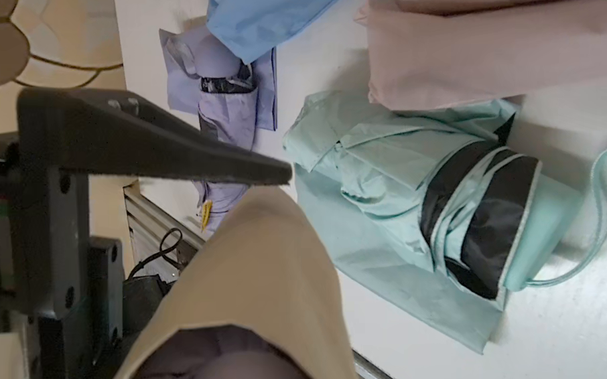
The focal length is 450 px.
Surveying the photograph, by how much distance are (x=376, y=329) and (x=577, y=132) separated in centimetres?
19.0

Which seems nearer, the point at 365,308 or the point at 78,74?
the point at 365,308

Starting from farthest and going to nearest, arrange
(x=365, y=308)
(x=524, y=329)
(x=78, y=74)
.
(x=78, y=74) > (x=365, y=308) > (x=524, y=329)

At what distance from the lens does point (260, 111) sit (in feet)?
1.381

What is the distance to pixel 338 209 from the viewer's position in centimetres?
32.8

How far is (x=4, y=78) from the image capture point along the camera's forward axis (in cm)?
61.6

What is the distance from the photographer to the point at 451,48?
9.58 inches

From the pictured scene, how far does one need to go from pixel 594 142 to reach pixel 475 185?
0.172ft

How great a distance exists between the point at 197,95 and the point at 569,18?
31.1 cm

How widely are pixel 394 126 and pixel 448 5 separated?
0.061m

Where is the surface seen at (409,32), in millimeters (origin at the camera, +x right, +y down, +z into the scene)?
(49, -70, 252)

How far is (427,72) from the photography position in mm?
251

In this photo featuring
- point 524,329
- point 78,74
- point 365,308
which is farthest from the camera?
point 78,74

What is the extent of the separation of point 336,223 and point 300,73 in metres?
0.117

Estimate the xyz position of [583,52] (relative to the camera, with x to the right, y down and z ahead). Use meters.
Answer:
(0.112, -0.050, 0.222)

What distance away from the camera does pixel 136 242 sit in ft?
2.522

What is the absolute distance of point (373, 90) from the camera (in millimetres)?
272

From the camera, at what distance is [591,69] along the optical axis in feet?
0.732

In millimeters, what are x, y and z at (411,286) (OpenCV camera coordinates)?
(70, 64, 316)

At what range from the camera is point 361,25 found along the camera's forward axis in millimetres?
326

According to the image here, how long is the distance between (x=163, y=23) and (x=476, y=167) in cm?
41.7

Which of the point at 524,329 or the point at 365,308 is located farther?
the point at 365,308
